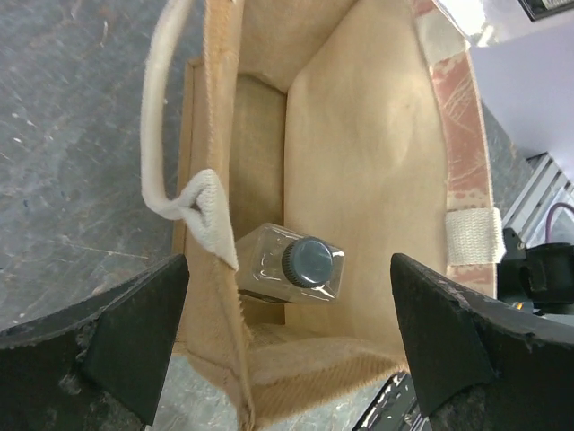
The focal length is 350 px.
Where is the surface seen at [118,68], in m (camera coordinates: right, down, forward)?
(-0.199, -0.168, 0.398)

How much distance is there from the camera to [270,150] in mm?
448

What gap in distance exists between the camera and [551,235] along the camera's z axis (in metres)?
0.635

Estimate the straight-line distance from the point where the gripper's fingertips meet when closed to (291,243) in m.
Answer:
0.101

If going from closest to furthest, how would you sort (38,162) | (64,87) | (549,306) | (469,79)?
(469,79), (38,162), (64,87), (549,306)

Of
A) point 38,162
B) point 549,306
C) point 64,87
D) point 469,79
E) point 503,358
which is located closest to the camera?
point 503,358

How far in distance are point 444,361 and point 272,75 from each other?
14.70 inches

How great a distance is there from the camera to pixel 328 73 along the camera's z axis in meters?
0.373

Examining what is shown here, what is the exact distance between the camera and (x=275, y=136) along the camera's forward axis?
45.5cm

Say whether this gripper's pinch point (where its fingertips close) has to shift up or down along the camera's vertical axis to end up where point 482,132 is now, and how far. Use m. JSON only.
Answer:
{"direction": "up", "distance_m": 0.078}

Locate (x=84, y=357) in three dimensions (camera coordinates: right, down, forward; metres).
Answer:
(-0.045, 0.031, 0.075)

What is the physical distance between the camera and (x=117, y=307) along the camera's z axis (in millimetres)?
91

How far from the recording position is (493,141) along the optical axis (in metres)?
0.629

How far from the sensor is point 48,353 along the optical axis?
0.065 meters

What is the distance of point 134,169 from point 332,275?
0.255 meters

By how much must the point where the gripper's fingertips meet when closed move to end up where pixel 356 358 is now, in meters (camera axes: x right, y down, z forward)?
(0.035, 0.054, 0.027)

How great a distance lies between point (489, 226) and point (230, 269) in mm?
175

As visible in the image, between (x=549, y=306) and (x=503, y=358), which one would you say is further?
(x=549, y=306)

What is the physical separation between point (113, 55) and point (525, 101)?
26.77 inches

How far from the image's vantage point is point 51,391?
0.065m

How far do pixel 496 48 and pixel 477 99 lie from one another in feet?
1.541

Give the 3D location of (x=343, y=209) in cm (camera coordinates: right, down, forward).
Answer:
(4.9, -0.5, 34.3)

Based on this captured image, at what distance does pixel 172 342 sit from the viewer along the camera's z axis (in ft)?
0.425

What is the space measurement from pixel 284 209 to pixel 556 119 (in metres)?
0.556

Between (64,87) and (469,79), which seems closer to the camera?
(469,79)

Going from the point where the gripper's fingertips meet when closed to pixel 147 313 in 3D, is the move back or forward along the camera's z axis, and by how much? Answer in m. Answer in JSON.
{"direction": "back", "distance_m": 0.042}

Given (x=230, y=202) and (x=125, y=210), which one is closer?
(x=125, y=210)
